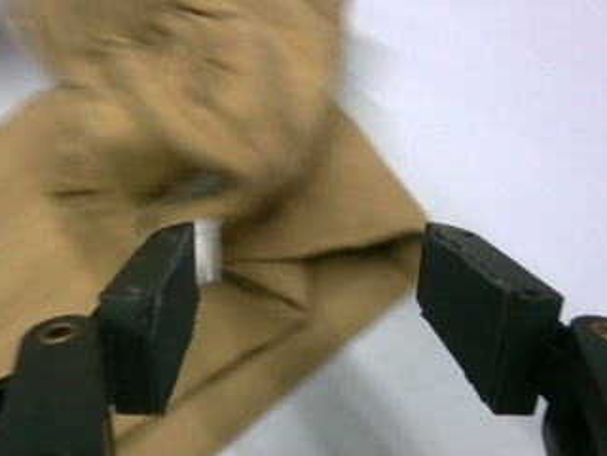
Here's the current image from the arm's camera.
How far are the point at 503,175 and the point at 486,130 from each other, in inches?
Estimated: 1 inch.
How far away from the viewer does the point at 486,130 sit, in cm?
It's 18 centimeters away.
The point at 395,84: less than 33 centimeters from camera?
Yes
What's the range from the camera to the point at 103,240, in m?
That's 0.13 meters.
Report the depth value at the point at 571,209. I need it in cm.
The depth is 16 centimeters.
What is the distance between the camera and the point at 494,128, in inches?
Roughly 7 inches from the viewpoint.
